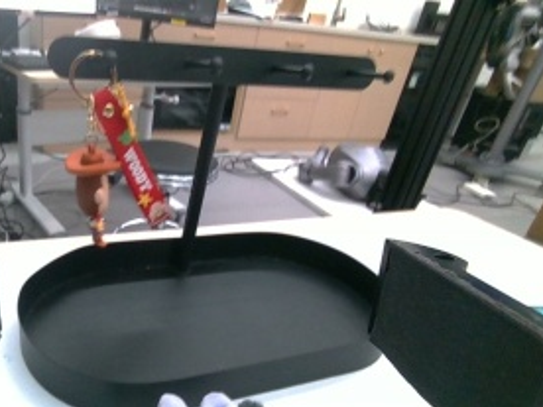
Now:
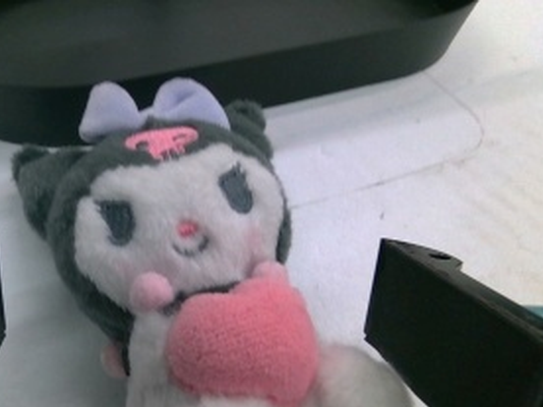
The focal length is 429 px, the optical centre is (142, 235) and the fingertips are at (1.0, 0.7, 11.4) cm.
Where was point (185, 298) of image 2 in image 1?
out of view
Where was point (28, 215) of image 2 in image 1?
out of view
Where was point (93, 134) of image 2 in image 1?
out of view
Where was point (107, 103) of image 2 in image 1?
out of view
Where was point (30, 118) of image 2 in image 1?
[105, 400]
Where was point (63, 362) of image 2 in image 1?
out of view
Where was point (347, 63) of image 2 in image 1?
[315, 366]
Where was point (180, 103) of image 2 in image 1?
out of view
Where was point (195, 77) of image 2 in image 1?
[224, 390]
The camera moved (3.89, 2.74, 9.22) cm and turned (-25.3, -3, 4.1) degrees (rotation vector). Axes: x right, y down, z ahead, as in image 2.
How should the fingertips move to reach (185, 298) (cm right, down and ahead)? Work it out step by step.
Same point in image 1: out of view, so can't triangulate
Depth ≈ 8.8 cm
Right of the camera = (x - centre x) * depth / focal length = (185 - 142) * 8.8 / 429 = 0.9 cm
Down from the camera = (y - centre y) * depth / focal length = (298 - 235) * 8.8 / 429 = 1.3 cm
Offset = (right, down, depth) - fingertips = (0.9, 1.3, 8.8) - (1.0, 0.7, 11.4) = (-0.1, 0.6, -2.6) cm
If I closed now, would that point be between the fingertips? maybe
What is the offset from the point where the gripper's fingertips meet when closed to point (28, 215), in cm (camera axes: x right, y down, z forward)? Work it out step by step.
Same point in image 1: out of view, so can't triangulate
Depth ≈ 13.0 cm
Right of the camera = (x - centre x) * depth / focal length = (28 - 142) * 13.0 / 429 = -3.5 cm
Down from the camera = (y - centre y) * depth / focal length = (215 - 235) * 13.0 / 429 = -0.6 cm
Offset = (right, down, depth) - fingertips = (-3.5, -0.6, 13.0) - (1.0, 0.7, 11.4) = (-4.5, -1.3, 1.6) cm
If I closed now, would that point be between the fingertips? no
